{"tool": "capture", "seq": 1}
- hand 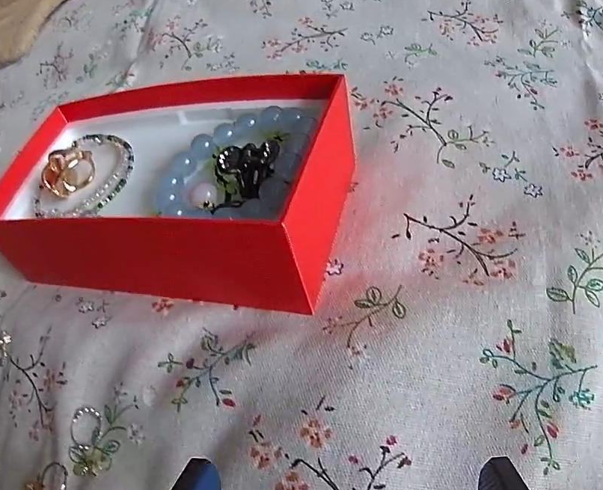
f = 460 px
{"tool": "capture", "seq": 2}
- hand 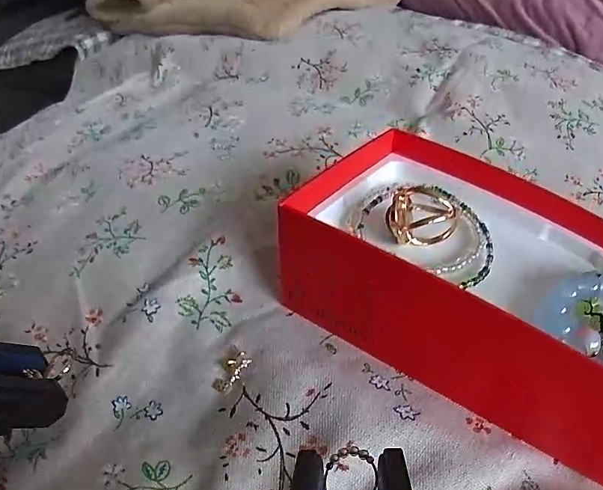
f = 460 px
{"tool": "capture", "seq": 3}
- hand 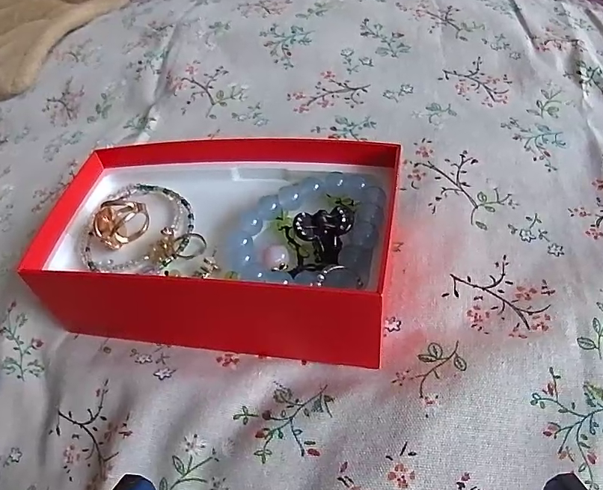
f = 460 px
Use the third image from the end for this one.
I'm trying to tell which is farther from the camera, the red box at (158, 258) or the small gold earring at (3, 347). The small gold earring
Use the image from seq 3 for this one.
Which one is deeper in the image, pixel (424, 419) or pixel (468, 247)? Pixel (468, 247)
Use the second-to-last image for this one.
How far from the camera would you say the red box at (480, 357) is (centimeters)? About 15.2 cm
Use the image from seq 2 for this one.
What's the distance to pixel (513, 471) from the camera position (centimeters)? About 14.6 cm
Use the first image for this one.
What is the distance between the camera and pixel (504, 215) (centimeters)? About 19.8 cm
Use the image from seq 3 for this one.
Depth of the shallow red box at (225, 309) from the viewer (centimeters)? About 19.0 cm
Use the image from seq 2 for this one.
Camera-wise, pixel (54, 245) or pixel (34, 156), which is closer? Pixel (54, 245)
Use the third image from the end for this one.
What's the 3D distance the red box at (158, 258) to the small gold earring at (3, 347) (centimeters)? About 12.2 cm
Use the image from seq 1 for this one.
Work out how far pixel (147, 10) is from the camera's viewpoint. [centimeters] About 38.4 cm
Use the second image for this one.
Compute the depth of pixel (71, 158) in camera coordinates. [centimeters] About 37.2 cm
